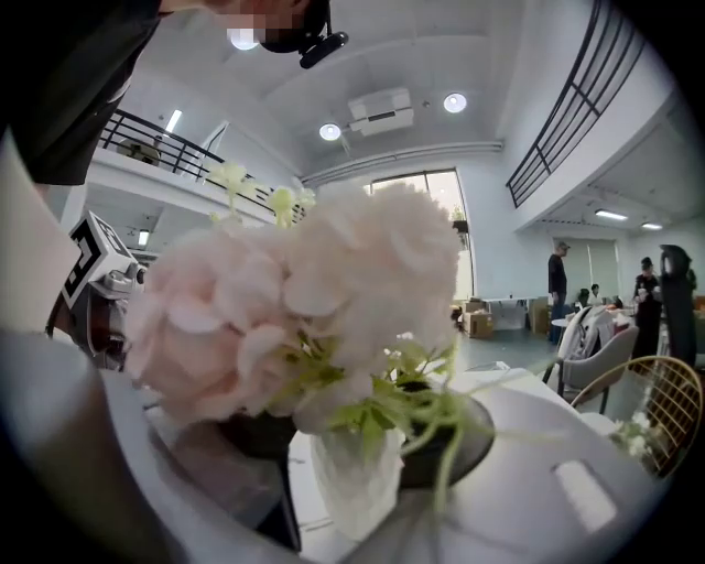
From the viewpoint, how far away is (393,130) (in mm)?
4094

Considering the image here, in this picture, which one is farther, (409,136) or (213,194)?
(409,136)

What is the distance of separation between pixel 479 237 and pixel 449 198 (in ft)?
4.645

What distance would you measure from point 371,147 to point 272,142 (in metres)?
3.055

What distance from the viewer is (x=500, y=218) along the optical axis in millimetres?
3284

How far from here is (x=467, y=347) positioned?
8.192 ft

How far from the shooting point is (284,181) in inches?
182.03

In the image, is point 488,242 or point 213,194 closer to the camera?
point 213,194

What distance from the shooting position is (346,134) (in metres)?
4.160

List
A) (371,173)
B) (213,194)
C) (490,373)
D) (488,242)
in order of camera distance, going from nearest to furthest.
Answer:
(490,373)
(213,194)
(488,242)
(371,173)

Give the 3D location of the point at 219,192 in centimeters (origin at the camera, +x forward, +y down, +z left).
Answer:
(274.7, -193.3, 285.4)

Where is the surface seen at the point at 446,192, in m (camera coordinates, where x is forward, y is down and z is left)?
(4.113, -2.609, -2.689)

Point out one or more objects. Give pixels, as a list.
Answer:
- flowers (296, 299)
- clear vase (354, 486)

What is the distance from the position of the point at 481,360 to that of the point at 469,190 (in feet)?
13.864

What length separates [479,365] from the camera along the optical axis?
1810 mm

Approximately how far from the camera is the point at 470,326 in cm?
296.4

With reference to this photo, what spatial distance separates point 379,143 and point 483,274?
15.911ft

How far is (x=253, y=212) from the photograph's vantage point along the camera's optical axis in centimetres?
346.8
